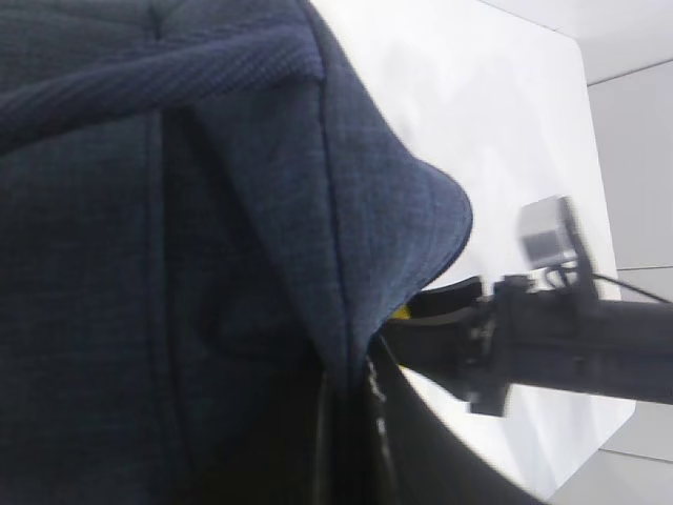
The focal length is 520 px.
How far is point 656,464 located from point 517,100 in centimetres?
74.5

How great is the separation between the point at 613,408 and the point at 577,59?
1.652 ft

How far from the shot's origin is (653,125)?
2.869 feet

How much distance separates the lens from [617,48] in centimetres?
80.0

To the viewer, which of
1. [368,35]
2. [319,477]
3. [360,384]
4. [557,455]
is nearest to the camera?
[319,477]

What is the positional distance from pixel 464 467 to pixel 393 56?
45.7 centimetres

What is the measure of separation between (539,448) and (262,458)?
613 millimetres

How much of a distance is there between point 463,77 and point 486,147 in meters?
0.080

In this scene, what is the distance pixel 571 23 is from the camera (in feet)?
2.291

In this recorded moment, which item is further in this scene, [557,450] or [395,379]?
[557,450]

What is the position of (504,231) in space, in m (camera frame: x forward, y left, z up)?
(0.580, -0.188, 0.004)

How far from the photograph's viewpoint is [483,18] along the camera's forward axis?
1.944 ft

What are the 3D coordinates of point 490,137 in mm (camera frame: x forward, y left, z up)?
(580, -172, 110)

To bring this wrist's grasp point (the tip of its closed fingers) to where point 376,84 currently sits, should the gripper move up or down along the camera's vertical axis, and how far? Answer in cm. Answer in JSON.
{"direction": "up", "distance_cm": 16.5}

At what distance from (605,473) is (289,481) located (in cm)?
114.1

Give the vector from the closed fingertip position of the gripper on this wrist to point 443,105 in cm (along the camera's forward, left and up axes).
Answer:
(40.3, -10.5, 16.3)

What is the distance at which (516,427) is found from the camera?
0.564m

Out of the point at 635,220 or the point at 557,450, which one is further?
the point at 635,220

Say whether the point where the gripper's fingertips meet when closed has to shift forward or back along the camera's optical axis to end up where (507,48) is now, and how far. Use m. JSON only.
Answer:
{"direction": "forward", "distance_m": 0.503}

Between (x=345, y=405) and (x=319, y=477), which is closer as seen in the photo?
(x=319, y=477)

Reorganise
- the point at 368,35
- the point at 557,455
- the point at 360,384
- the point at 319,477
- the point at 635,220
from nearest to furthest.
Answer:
the point at 319,477 → the point at 360,384 → the point at 368,35 → the point at 557,455 → the point at 635,220

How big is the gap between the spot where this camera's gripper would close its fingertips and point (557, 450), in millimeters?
606

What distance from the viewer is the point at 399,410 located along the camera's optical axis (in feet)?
0.274

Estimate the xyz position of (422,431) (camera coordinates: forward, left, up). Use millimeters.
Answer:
(78, -13, -29)

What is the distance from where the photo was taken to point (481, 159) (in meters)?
0.562

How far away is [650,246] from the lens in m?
0.894

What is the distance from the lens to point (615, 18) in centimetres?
69.9
